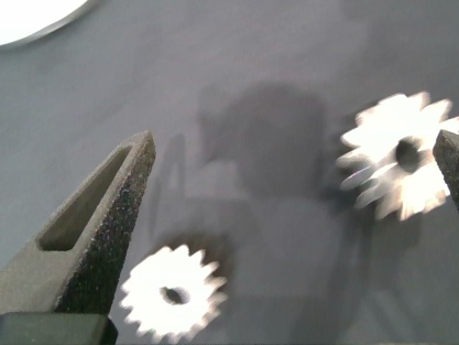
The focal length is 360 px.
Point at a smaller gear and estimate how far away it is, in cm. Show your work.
Pixel: (172, 301)
Edges: (138, 325), (205, 264)
Apparent size = sqrt((205 - 138)^2 + (325 - 264)^2) = 91 px
Real size ≈ 4.1 cm
Depth = focal length * real size / apparent size = 360 * 4.1 / 91 = 16.2 cm
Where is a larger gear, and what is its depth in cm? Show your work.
Pixel: (392, 137)
Edges: (381, 217), (413, 95)
Apparent size = sqrt((413 - 381)^2 + (217 - 95)^2) = 126 px
Real size ≈ 5.2 cm
Depth = focal length * real size / apparent size = 360 * 5.2 / 126 = 14.9 cm
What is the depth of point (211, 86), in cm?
16.9
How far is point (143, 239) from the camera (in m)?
0.18
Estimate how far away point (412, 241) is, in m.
0.17
